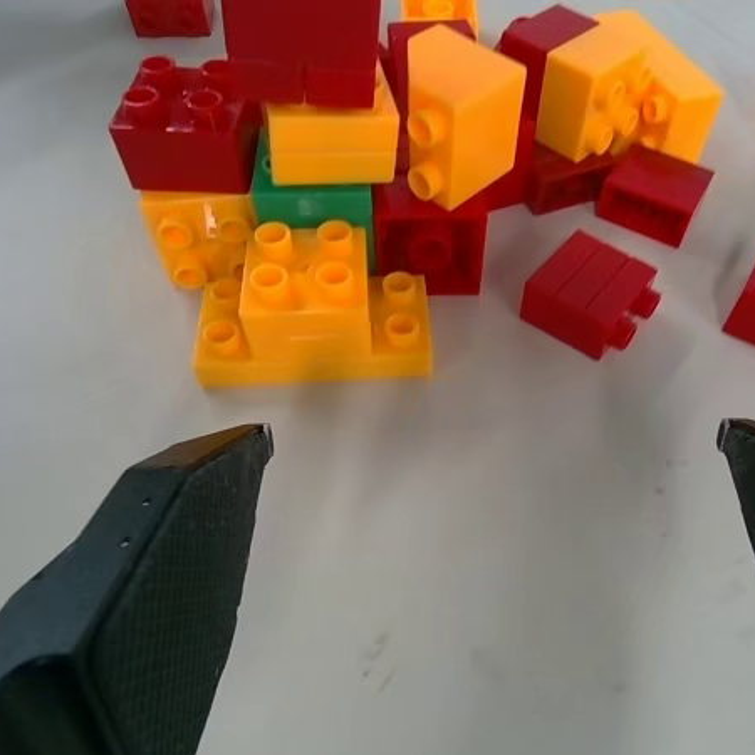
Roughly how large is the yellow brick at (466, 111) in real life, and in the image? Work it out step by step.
True size ≈ 4.1 cm
Opposite edges: (466, 37), (466, 200)
Size in pixels = 200 - 37 = 163 px
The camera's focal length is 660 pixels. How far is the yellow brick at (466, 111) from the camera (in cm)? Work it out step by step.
Depth = focal length × true size / size in pixels = 660 × 4.1 / 163 = 16.6 cm
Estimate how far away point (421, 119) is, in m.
0.16
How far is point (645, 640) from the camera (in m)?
0.14
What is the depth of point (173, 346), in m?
0.18
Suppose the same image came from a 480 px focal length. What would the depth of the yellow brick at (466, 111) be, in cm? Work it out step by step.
Depth = focal length × true size / size in pixels = 480 × 4.1 / 163 = 12.1 cm
